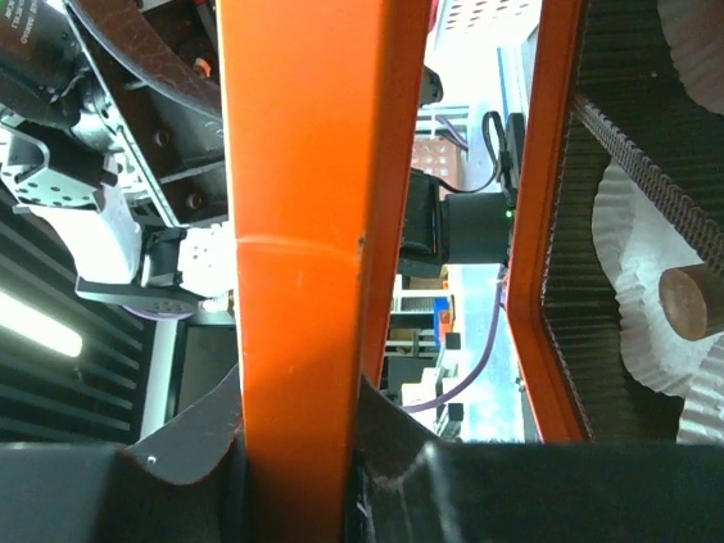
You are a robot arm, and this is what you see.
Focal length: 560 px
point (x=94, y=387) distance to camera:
321cm.
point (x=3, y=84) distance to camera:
26cm.
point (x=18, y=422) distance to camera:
258cm.
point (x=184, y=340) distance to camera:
381cm.
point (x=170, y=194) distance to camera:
23cm.
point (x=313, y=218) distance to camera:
6cm.
